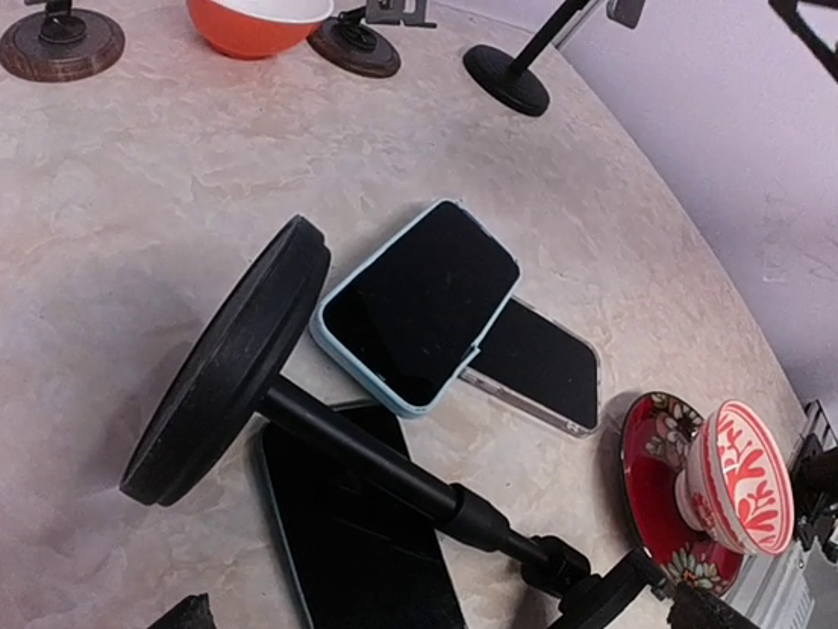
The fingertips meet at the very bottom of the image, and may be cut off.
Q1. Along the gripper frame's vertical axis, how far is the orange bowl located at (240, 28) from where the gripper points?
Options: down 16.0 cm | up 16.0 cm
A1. up 16.0 cm

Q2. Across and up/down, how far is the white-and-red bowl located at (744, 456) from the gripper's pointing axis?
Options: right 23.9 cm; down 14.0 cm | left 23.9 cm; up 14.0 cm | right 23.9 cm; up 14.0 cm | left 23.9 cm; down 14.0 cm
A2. right 23.9 cm; down 14.0 cm

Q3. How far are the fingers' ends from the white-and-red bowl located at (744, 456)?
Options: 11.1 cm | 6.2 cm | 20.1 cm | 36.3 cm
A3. 36.3 cm

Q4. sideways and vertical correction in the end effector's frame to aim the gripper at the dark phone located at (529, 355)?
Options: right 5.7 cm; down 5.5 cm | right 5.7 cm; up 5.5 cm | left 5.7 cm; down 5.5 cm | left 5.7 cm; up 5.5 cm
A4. right 5.7 cm; down 5.5 cm

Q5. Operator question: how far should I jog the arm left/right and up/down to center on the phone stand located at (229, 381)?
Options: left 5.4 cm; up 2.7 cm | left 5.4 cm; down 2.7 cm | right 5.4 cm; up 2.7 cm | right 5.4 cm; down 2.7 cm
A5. left 5.4 cm; up 2.7 cm

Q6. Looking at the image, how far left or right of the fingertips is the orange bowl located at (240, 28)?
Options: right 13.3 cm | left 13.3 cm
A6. left 13.3 cm

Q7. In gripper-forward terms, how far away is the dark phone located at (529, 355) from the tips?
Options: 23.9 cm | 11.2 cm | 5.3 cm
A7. 23.9 cm

